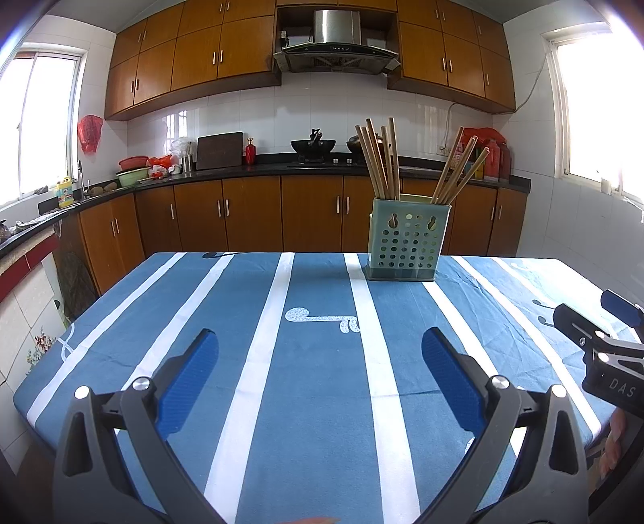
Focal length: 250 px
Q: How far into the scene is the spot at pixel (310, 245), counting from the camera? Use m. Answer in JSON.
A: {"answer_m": 1.59}
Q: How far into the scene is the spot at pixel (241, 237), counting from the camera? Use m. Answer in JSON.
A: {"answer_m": 1.55}
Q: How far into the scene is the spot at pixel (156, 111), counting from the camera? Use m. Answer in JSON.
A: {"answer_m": 1.61}
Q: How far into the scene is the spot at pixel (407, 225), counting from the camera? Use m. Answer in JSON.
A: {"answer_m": 0.38}
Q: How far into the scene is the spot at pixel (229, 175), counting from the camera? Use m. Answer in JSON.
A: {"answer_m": 1.38}
